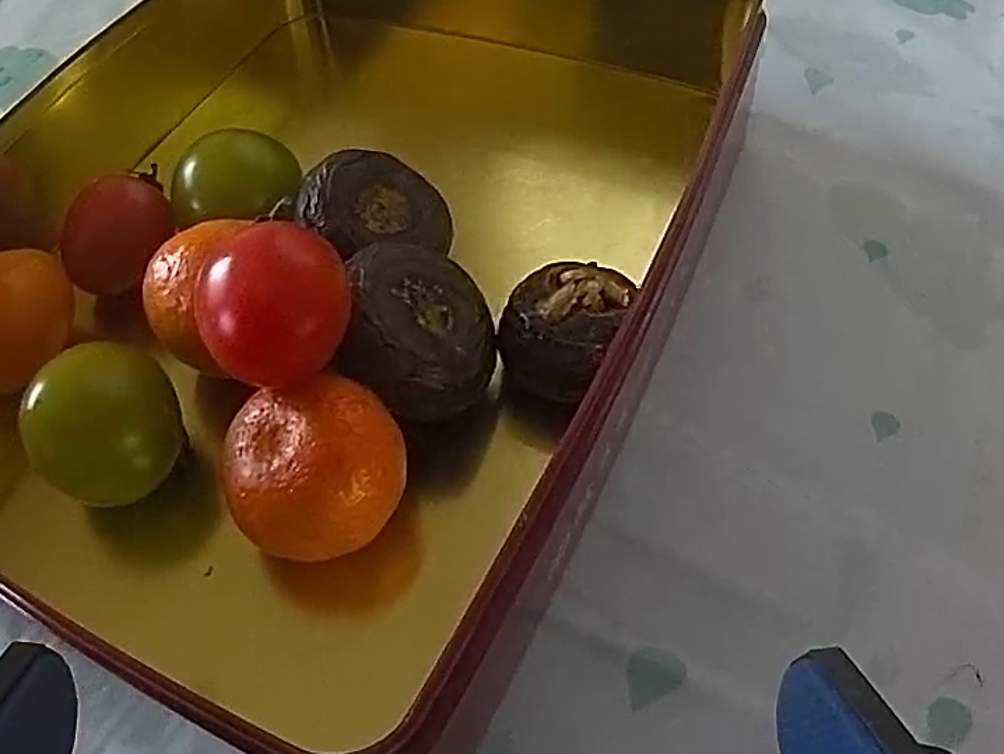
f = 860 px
Which direction, right or left from the camera's perspective, does the orange tomato at (3, 318) travel if someone pushes it directly toward the red tomato at (276, 293)?
1) right 2) left
-> 1
Leave the rightmost of the two items and take the other. Which one gets taken, the red tomato at (276, 293) or the orange tomato at (3, 318)?
1) the red tomato 2) the orange tomato
-> 2
